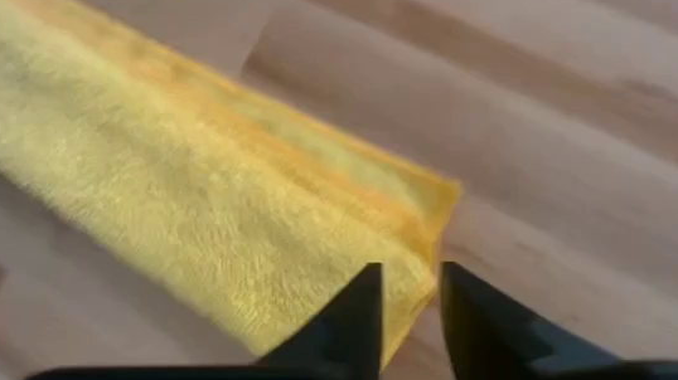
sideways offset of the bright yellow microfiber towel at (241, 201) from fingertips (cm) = left: 6
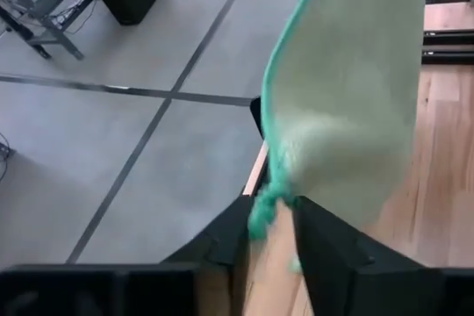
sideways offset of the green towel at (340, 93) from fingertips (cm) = right: 4
